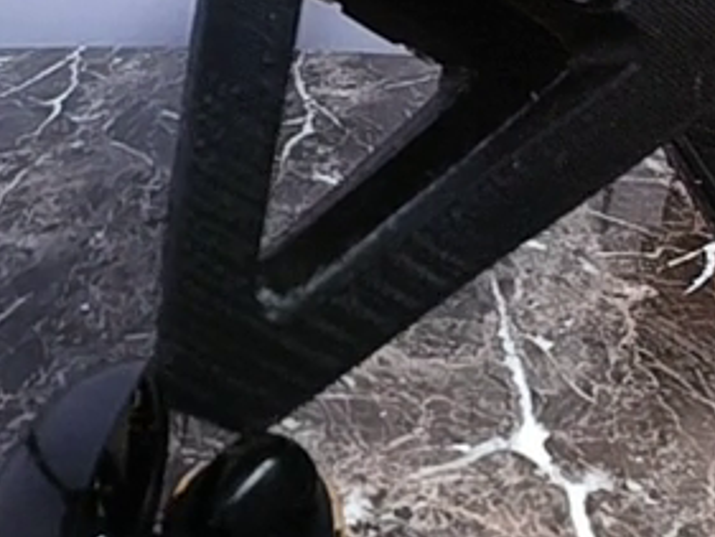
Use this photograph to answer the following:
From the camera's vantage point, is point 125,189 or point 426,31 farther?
point 125,189

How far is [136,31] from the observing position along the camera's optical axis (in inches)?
28.16

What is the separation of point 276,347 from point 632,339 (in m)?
0.27

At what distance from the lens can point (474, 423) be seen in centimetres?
29.1

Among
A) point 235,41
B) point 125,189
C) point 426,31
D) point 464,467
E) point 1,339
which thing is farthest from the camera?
point 125,189

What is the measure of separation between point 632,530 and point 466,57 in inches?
6.82

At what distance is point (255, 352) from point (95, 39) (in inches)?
27.35

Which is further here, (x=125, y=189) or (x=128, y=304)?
(x=125, y=189)

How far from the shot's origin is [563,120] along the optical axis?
0.09 metres

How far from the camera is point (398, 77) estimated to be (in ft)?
1.95

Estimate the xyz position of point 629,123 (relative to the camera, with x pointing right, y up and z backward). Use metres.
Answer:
(0.028, 0.014, -0.085)

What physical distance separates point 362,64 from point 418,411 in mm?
372

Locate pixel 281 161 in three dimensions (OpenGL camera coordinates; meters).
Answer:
(-0.040, 0.057, -0.463)

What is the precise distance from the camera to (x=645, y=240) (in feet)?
1.33

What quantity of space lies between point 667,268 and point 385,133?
19.0 cm

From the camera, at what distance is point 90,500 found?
0.277 feet

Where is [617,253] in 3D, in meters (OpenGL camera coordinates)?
(0.121, 0.007, -0.395)

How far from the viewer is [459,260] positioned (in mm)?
92

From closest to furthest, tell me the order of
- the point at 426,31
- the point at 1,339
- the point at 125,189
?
the point at 426,31
the point at 1,339
the point at 125,189

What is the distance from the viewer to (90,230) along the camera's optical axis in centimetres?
39.3

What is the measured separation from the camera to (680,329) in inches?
13.57

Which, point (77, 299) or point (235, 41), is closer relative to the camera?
point (235, 41)

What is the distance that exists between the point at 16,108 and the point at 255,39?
504 mm
